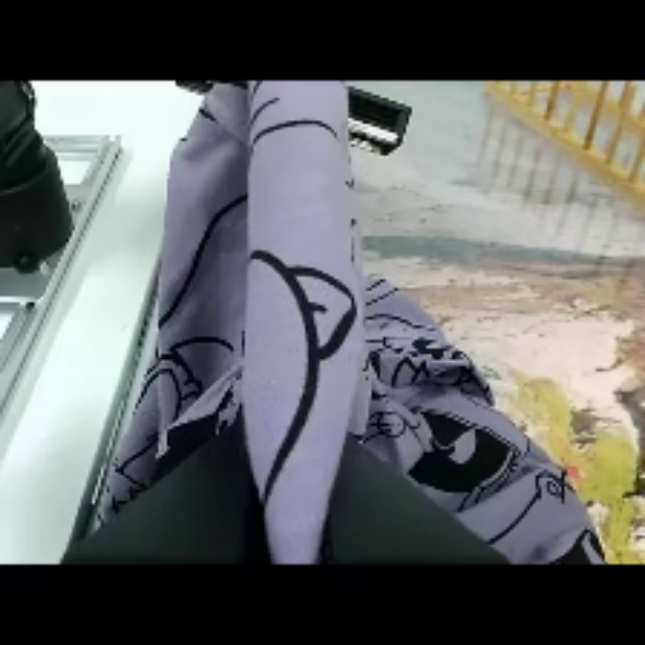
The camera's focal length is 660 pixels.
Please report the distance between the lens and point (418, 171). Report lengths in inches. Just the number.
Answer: 29.5
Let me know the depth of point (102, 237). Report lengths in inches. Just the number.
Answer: 25.8
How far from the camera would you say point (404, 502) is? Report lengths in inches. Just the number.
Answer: 4.6
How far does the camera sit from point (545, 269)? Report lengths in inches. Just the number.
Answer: 24.3
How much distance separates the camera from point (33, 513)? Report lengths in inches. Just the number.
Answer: 16.6
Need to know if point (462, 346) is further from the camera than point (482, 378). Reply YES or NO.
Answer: YES
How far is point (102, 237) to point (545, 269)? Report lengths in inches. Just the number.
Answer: 16.8
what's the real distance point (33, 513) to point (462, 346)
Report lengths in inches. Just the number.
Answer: 13.5
